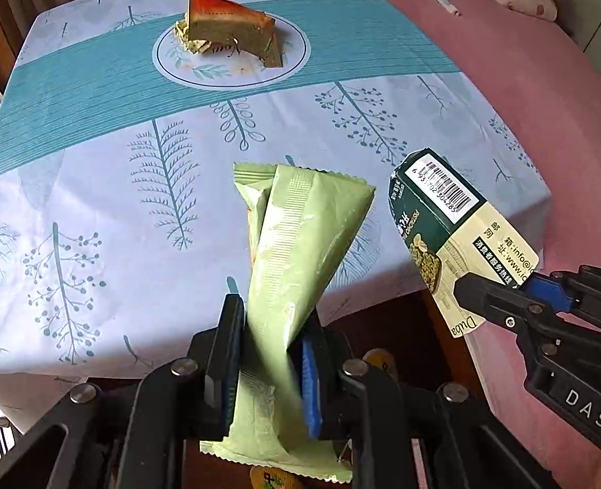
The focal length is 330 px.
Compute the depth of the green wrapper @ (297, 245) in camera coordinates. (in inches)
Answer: 4.2
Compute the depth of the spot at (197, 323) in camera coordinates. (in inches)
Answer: 8.9
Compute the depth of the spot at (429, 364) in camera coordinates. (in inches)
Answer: 34.4
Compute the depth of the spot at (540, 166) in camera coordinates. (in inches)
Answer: 22.4
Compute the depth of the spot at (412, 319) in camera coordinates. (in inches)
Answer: 36.7
